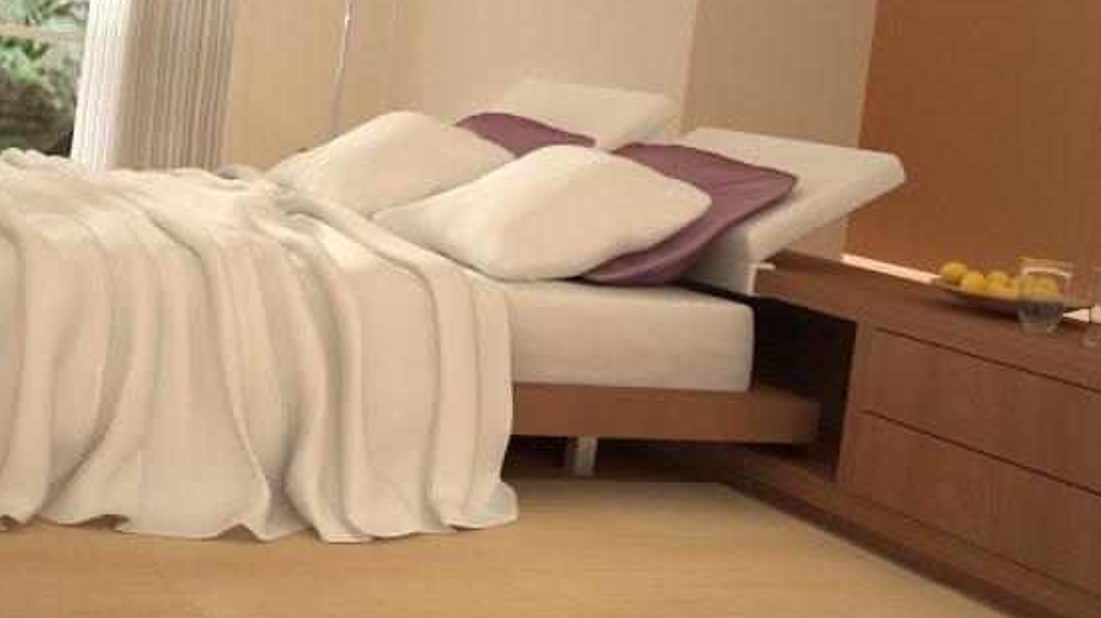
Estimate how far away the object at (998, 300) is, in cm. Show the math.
Opposite edges: (931, 288), (1087, 307)
Actual span ~ 34.4 cm
Span in pixels = sqrt((1087 - 931)**2 + (307 - 288)**2) = 157 px
Focal length ~ 1770 px
Depth = focal length * actual span / span in pixels = 1770 * 34.4 / 157 = 387.8 cm
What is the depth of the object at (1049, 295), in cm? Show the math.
Opposite edges: (1044, 258), (1044, 333)
Actual span ~ 15.2 cm
Span in pixels = 333 - 258 = 75 px
Depth = focal length * actual span / span in pixels = 1770 * 15.2 / 75 = 358.7 cm
